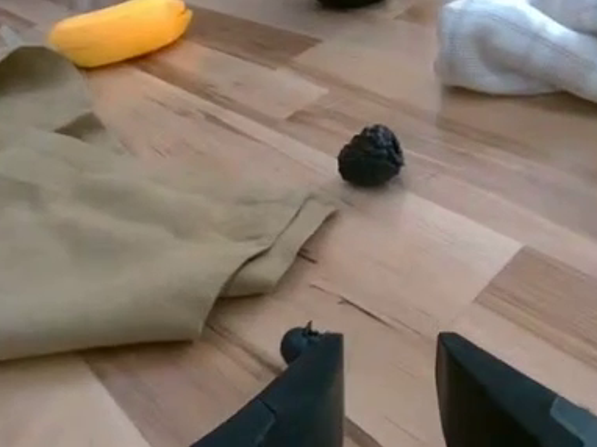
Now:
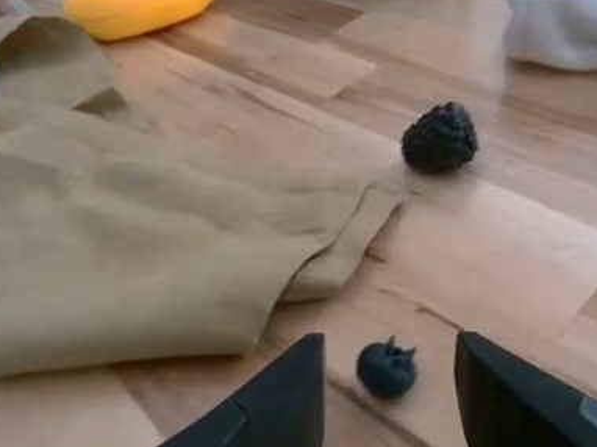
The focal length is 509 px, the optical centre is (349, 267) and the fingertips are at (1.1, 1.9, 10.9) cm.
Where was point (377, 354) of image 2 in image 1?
[297, 336]
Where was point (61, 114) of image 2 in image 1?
[44, 137]
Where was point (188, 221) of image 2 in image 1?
[151, 229]
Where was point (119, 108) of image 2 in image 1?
[97, 131]
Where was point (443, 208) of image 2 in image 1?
[371, 216]
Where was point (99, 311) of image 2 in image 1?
[70, 307]
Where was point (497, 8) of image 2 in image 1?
[433, 39]
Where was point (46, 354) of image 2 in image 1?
[24, 343]
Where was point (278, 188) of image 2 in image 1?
[231, 200]
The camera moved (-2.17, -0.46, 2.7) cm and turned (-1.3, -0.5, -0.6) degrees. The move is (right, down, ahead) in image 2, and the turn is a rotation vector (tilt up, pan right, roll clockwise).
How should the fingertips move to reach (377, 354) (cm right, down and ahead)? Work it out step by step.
In image 1: (297, 336)
Lens distortion: small
Corrected for the turn = (297, 336) rotated by (1.3, 0.5, 0.6) degrees = (301, 324)
Disparity in x = 301 - 377 = -76 px
Pixels from centre = 301 - 349 = -48 px
Depth = (focal length * move right - pixels from centre * move ahead) / disparity = (509 * (-2.17) - (-48) * 2.7) / (-76) = (-1104.53 - (-129.6)) / (-76) = -974.93 / (-76) = 12.8 cm
Right of the camera = (x - centre x) * depth / focal length = (377 - 349) * 12.8 / 509 = 0.7 cm
Down from the camera = (y - centre y) * depth / focal length = (354 - 267) * 12.8 / 509 = 2.2 cm
From the fingertips = (right, down, depth) - fingertips = (0.7, 2.2, 12.8) - (1.1, 1.9, 10.9) = (-0.4, 0.3, 1.9) cm
Between the fingers? no
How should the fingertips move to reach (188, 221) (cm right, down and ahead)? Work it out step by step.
In image 1: (151, 229)
Lens distortion: small
Corrected for the turn = (151, 229) rotated by (1.3, 0.5, 0.6) degrees = (156, 215)
Disparity in x = 156 - 188 = -32 px
Pixels from centre = 156 - 349 = -193 px
Depth = (focal length * move right - pixels from centre * move ahead) / disparity = (509 * (-2.17) - (-193) * 2.7) / (-32) = (-1104.53 - (-521.1)) / (-32) = -583.43 / (-32) = 18.2 cm
Right of the camera = (x - centre x) * depth / focal length = (188 - 349) * 18.2 / 509 = -5.8 cm
Down from the camera = (y - centre y) * depth / focal length = (221 - 267) * 18.2 / 509 = -1.6 cm
From the fingertips = (right, down, depth) - fingertips = (-5.8, -1.6, 18.2) - (1.1, 1.9, 10.9) = (-6.9, -3.5, 7.3) cm
Between the fingers? no
